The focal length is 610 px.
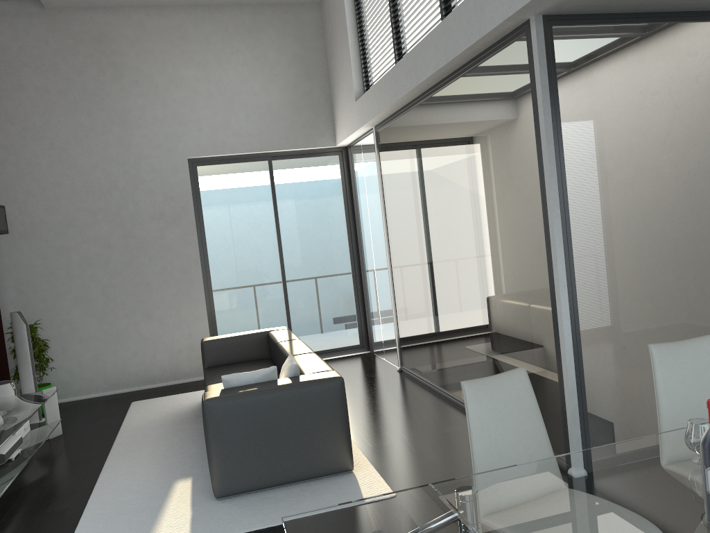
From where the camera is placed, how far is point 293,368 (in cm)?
419

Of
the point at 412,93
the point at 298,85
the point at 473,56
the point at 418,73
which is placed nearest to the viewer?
the point at 473,56

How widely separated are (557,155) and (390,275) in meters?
3.39

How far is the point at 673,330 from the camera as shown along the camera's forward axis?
379 centimetres

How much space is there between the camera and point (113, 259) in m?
7.25

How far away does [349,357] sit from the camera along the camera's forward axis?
7.90 m

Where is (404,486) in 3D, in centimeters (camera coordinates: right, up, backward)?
(31, -136, -379)

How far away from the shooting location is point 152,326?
7.38 metres

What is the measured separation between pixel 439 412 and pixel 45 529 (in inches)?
118

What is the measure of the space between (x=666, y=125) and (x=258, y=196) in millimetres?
5072

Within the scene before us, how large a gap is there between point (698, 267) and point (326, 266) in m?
4.88

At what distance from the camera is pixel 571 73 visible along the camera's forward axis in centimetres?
357

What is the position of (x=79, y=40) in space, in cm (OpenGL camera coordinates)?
(-318, 260, -709)

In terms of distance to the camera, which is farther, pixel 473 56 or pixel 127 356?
pixel 127 356

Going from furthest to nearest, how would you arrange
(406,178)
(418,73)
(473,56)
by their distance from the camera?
(406,178)
(418,73)
(473,56)

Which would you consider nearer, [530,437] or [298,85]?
[530,437]

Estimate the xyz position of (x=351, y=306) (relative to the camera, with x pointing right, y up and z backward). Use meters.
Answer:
(-0.05, -0.53, -8.11)

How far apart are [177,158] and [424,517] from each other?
638 cm

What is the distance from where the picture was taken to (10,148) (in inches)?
274

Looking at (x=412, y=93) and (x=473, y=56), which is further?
(x=412, y=93)

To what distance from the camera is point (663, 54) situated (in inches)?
146

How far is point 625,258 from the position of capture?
12.1ft

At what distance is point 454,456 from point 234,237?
4.45 m
